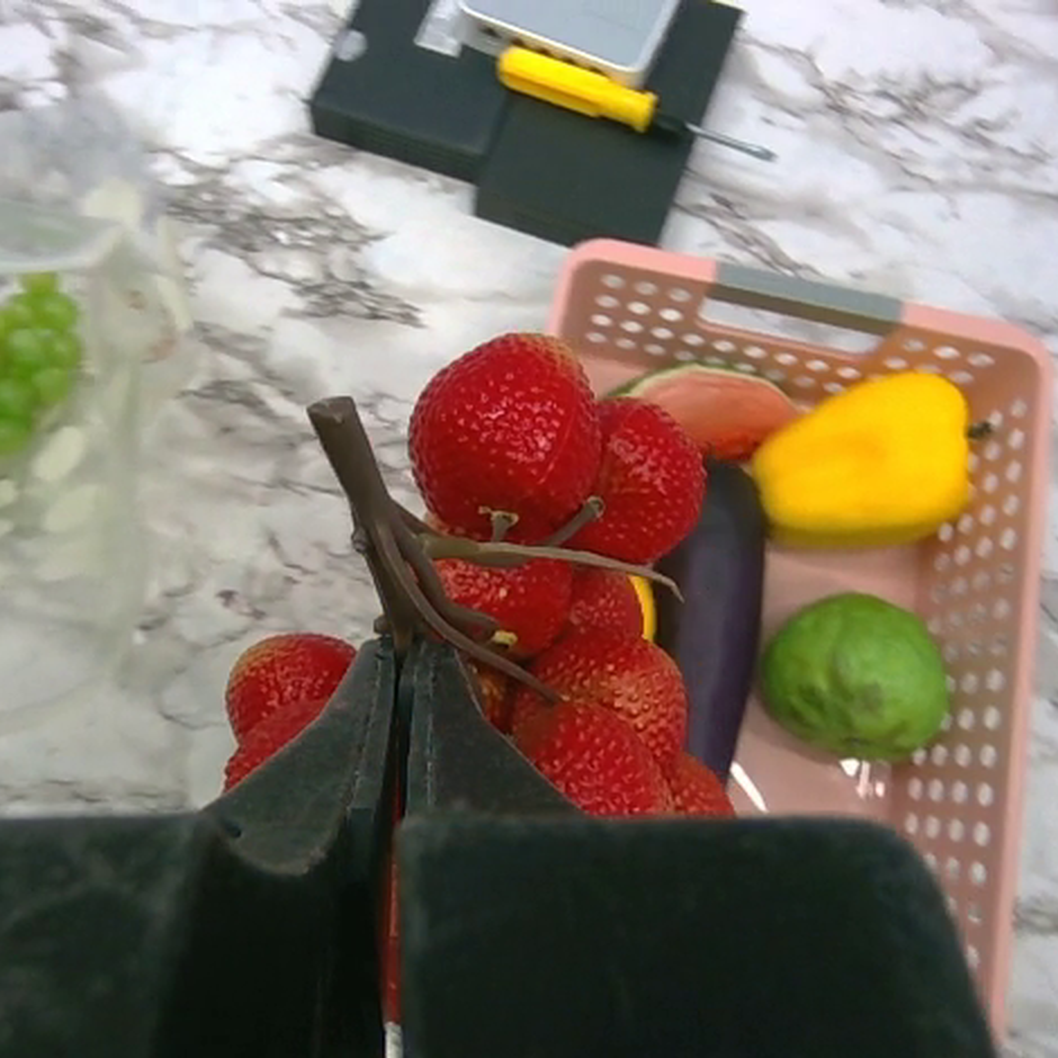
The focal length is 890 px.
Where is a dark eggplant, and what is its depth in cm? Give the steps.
Position in the image: (721, 597)
Endpoints: (660, 616), (759, 624)
Size in the image = sqrt((759 - 660)^2 + (624 - 616)^2) = 99 px
Physical size: about 4.3 cm
Distance from the camera = focal length * physical size / size in the image = 890 * 4.3 / 99 = 38.7 cm
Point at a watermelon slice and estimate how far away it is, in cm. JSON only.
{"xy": [719, 404], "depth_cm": 41.5}
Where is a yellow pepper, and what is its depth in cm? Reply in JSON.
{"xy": [865, 458], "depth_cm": 37.4}
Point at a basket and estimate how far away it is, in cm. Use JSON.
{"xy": [1011, 653], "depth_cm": 34.0}
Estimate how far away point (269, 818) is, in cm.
7.7
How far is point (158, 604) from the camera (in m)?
0.424
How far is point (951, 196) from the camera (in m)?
0.479
